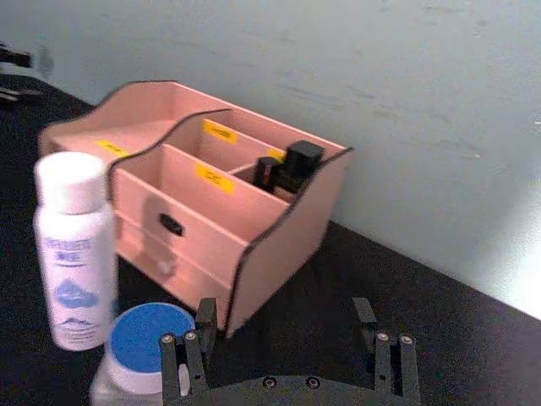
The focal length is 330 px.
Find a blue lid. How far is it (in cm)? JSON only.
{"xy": [139, 326], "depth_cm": 21.3}
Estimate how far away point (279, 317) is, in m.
0.313
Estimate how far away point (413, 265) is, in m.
0.445
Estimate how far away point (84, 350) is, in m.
0.246
